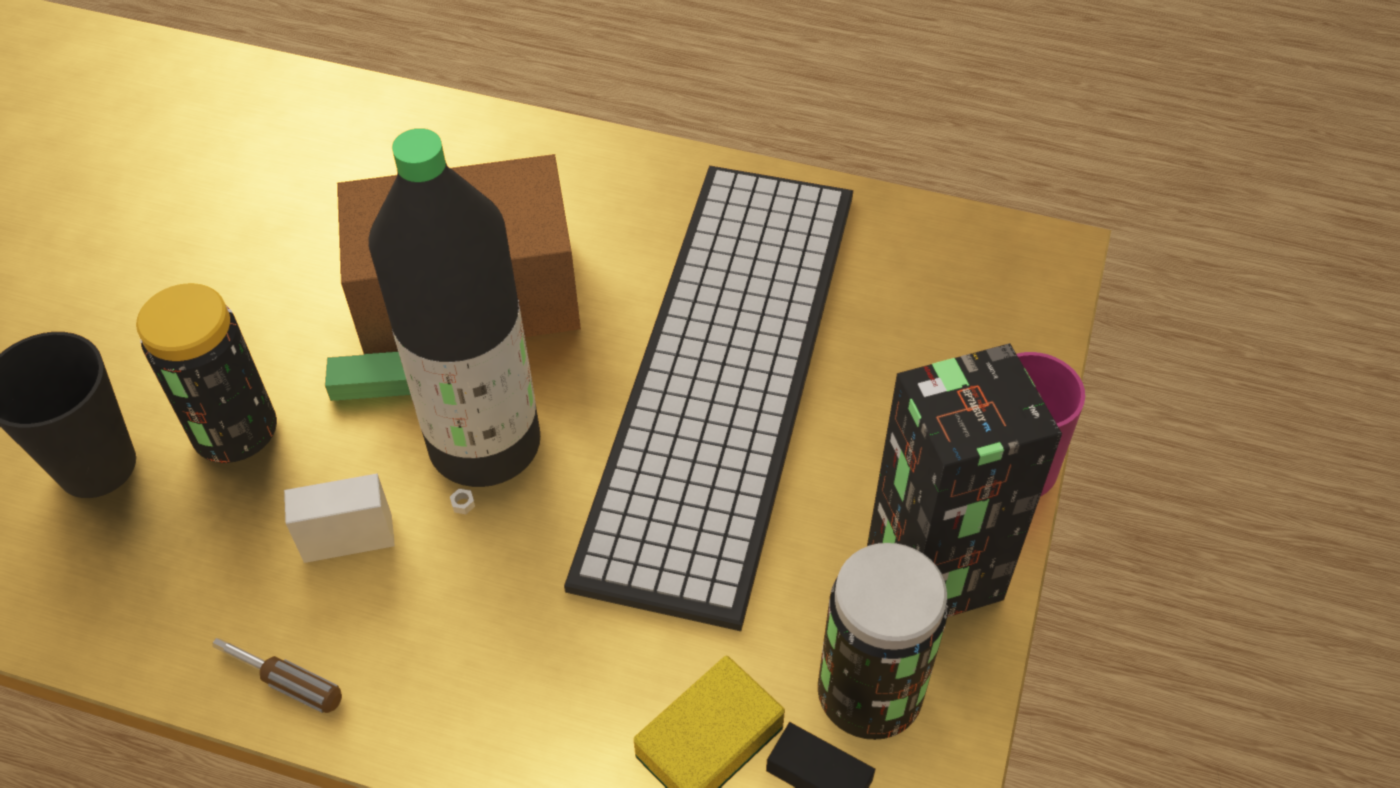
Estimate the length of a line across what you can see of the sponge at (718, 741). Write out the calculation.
Physical size ~ 6.1 cm
Opposite edges: (677, 698), (742, 767)
Size in pixels = sqrt((742 - 677)**2 + (767 - 698)**2) = 95 px
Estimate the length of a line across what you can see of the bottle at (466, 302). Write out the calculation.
Physical size ~ 8.4 cm
Opposite edges: (391, 324), (515, 289)
Size in pixels = sqrt((515 - 391)**2 + (324 - 289)**2) = 129 px
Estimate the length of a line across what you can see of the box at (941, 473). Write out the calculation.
Physical size ~ 10.6 cm
Opposite edges: (881, 463), (1041, 491)
Size in pixels = sqrt((1041 - 881)**2 + (491 - 463)**2) = 162 px
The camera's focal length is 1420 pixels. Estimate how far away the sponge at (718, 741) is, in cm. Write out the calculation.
Distance = focal length * physical size / size in pixels = 1420 * 6.1 / 95 = 91.2 cm
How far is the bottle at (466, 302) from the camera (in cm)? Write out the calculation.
Distance = focal length * physical size / size in pixels = 1420 * 8.4 / 129 = 92.5 cm
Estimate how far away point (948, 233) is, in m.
1.23
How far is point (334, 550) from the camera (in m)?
1.03
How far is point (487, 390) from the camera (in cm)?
98.4
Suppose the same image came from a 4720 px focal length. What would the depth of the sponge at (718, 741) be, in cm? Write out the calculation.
Distance = focal length * physical size / size in pixels = 4720 * 6.1 / 95 = 303.1 cm
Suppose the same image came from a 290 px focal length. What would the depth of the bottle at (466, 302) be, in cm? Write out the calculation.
Distance = focal length * physical size / size in pixels = 290 * 8.4 / 129 = 18.9 cm
